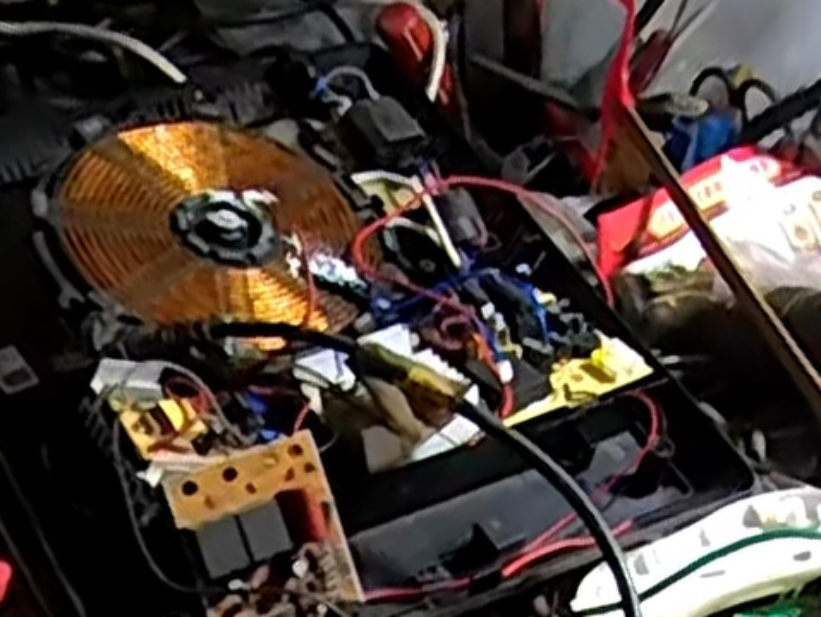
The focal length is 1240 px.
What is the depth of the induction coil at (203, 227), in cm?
57.0
